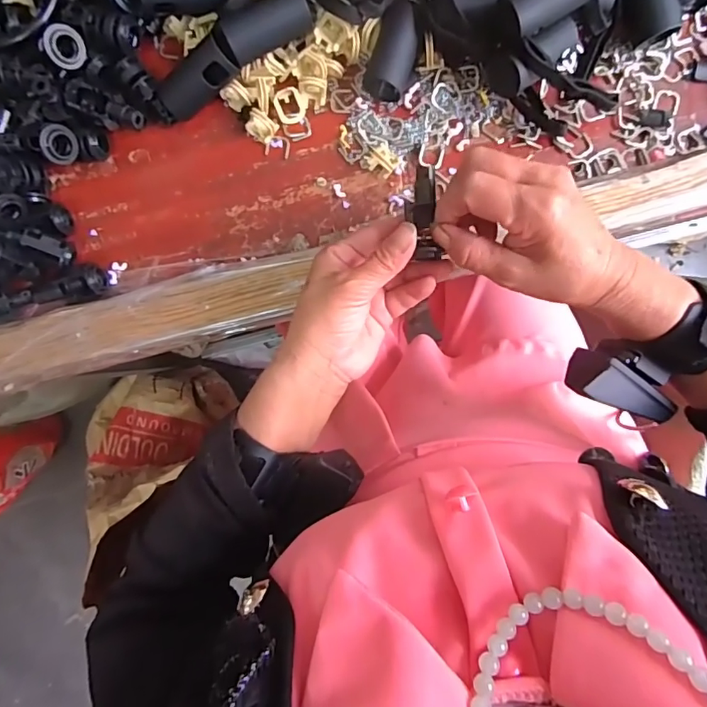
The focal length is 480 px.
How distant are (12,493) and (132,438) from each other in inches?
19.66

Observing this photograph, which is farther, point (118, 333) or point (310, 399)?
point (118, 333)

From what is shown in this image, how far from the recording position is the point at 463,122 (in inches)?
14.90

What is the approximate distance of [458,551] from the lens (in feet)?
0.665

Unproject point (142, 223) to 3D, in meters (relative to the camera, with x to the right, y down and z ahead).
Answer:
(-0.172, -0.106, 0.392)

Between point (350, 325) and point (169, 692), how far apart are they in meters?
0.217

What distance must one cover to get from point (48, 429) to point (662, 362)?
1149 millimetres

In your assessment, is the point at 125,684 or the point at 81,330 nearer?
the point at 125,684

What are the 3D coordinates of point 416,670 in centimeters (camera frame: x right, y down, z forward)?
(2.2, 11.0, 16.7)

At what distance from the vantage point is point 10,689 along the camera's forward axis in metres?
1.101

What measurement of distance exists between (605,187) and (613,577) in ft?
0.972

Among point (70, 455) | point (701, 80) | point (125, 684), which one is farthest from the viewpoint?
point (70, 455)

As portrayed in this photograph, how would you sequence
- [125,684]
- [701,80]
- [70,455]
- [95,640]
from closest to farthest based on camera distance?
[125,684], [95,640], [701,80], [70,455]

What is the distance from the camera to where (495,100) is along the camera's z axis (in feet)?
1.228

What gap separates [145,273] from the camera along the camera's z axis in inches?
15.34

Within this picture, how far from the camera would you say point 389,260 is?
0.911ft

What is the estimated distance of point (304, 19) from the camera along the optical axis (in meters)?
0.336

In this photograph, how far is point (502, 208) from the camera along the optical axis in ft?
0.797

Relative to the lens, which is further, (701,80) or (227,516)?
(701,80)

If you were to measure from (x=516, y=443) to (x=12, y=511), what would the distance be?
1253 millimetres

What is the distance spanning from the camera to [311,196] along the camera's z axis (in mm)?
387

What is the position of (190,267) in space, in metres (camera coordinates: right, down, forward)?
(-0.132, -0.070, 0.390)

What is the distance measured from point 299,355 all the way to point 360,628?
0.152 metres
